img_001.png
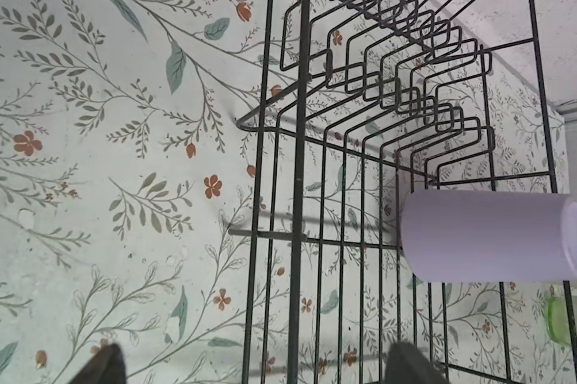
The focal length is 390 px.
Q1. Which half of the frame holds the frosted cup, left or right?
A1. right

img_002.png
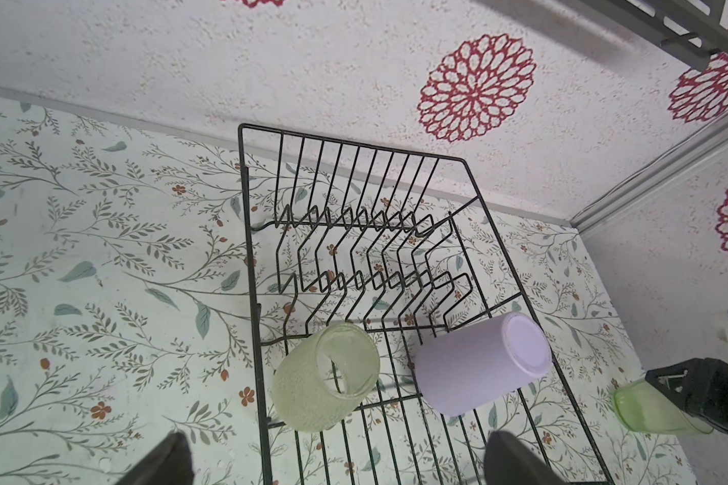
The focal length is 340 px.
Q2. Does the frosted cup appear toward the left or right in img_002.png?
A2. right

